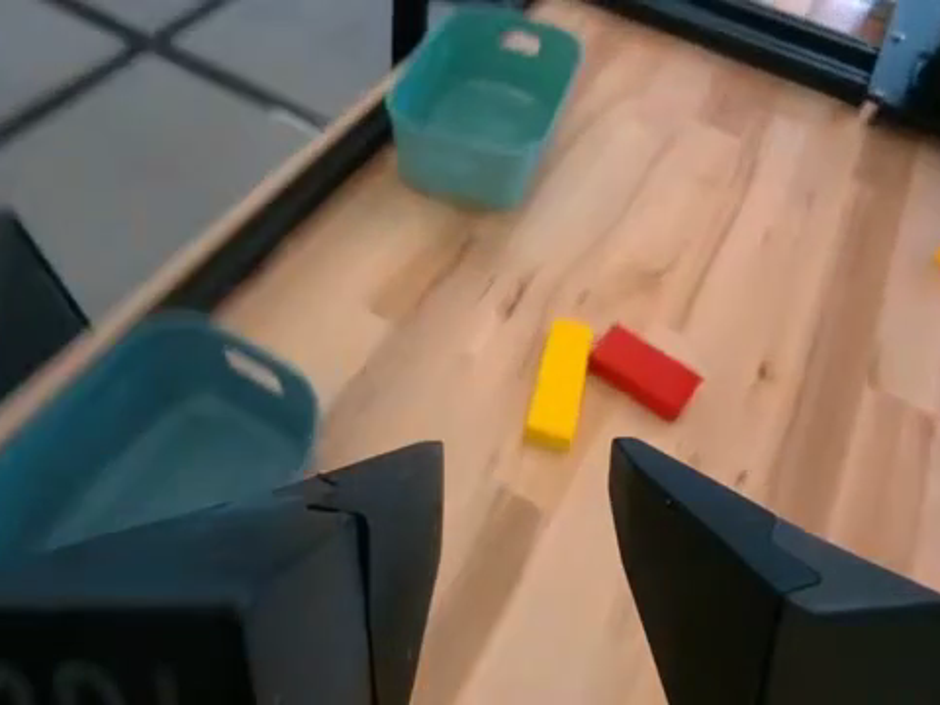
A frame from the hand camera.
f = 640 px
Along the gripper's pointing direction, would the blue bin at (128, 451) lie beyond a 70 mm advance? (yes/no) Yes
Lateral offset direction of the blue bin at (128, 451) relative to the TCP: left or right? Left
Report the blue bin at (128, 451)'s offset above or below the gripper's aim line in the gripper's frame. 93 mm down
